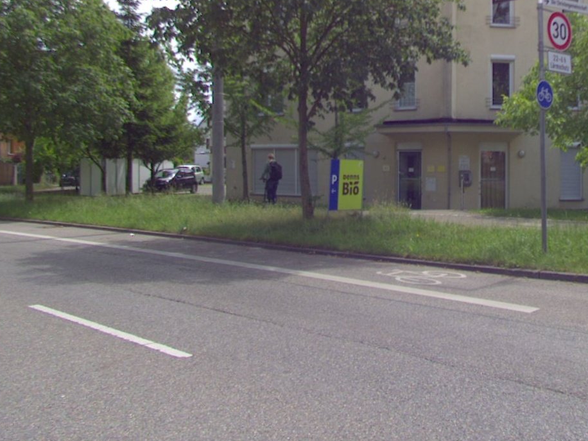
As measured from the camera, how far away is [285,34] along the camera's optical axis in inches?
522

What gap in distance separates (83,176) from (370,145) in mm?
18029

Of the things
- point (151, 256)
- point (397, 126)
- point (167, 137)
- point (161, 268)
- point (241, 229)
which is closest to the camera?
point (161, 268)

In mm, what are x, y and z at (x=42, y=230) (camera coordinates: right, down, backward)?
(-6504, 179, -18398)

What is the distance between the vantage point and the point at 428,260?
985 centimetres

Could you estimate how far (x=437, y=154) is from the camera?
871 inches

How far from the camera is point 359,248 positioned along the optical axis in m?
11.0

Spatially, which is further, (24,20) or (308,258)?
(24,20)

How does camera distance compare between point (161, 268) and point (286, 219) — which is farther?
point (286, 219)

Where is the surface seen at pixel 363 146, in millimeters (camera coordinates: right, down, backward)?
(2174, -2239, -19688)

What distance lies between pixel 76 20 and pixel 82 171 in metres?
12.8

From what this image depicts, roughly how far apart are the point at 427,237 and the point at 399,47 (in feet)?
12.9

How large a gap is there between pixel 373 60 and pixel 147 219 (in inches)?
300

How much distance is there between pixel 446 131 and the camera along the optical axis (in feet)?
66.5

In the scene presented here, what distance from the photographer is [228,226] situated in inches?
572

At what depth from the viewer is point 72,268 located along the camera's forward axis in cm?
1077

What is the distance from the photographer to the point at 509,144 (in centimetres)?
2194

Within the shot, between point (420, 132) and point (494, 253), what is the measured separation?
12.3 m

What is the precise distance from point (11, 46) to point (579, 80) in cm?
1665

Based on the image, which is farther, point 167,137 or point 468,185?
point 167,137

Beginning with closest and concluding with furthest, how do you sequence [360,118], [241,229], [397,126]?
[241,229] → [360,118] → [397,126]

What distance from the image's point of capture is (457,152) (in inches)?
860

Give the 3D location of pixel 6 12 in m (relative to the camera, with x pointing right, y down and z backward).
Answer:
(-9.28, -6.66, -22.29)
